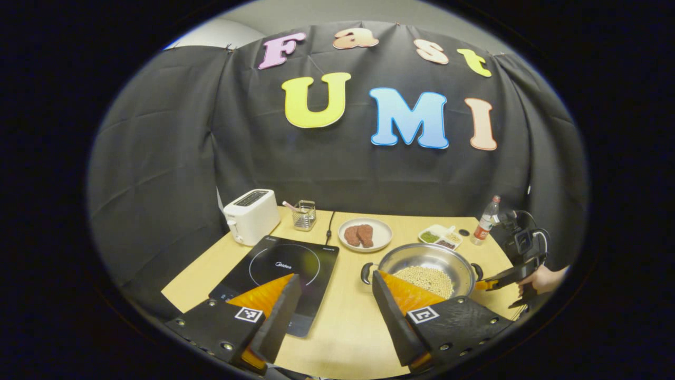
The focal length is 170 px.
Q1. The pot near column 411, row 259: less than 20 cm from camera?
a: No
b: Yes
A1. a

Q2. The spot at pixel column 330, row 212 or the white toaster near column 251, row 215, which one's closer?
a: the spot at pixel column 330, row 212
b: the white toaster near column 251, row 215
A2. b

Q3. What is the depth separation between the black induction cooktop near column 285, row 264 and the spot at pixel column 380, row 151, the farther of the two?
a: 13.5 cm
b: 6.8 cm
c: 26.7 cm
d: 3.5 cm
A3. c

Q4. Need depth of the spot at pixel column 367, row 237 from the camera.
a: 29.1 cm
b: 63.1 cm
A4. b

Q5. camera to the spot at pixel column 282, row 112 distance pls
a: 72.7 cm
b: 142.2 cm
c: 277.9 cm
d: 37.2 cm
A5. a

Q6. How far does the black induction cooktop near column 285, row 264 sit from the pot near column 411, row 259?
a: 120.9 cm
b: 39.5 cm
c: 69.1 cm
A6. b

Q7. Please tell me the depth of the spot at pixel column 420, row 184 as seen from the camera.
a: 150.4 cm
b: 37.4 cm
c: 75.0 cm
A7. c

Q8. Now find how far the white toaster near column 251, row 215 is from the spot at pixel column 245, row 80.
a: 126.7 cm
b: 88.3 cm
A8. b

